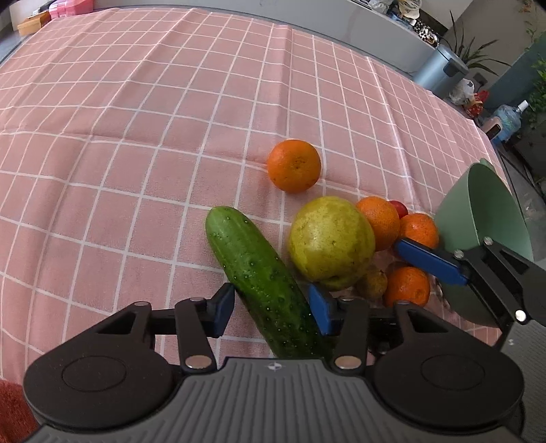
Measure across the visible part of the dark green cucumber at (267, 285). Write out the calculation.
Real size ≈ 3.4 cm
Endpoints: (242, 300), (289, 272)
Apparent size = sqrt((289 - 242)^2 + (300 - 272)^2) = 55 px
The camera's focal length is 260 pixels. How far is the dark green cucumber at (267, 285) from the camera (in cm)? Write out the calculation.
Depth = focal length * real size / apparent size = 260 * 3.4 / 55 = 16.1 cm
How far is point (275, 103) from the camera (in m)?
0.26
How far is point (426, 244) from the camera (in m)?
0.19
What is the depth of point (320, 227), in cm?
15.2
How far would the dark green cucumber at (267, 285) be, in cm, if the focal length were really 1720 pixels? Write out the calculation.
Depth = focal length * real size / apparent size = 1720 * 3.4 / 55 = 106.3 cm
